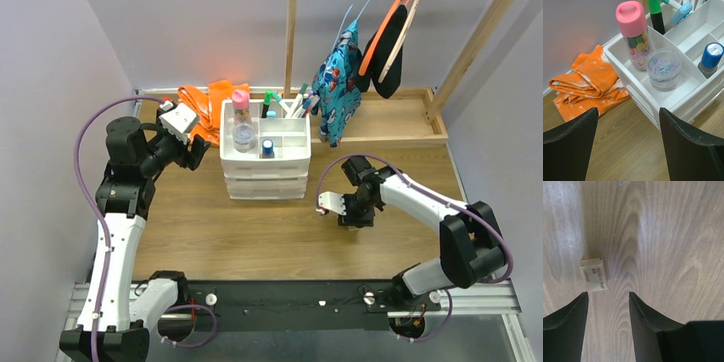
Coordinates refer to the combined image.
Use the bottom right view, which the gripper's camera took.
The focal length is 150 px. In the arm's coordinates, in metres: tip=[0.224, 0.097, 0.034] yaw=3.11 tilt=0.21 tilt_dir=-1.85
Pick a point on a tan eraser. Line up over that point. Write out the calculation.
Tan eraser: pixel (593, 274)
Where the gripper would land: (607, 287)
Gap right in the picture ≈ -0.013 m
Gap up in the picture ≈ 0.018 m
Picture right, in the arm's axes = (cos(yaw), sin(yaw)) = (cos(3.11), sin(3.11)) = (-1.000, 0.032)
Picture up, in the arm's axes = (-sin(yaw), cos(yaw)) = (-0.032, -1.000)
Move = gap right · picture right + gap up · picture up = -0.013 · (-1.000, 0.032) + 0.018 · (-0.032, -1.000) = (0.012, -0.018) m
Goal = tip + move = (0.224, 0.097) + (0.012, -0.018) = (0.236, 0.079) m
Length of the move = √(0.012² + (-0.018)²) = 0.022 m
Lined up already (within 0.02 m)? 0.022 ≥ 0.02, so no
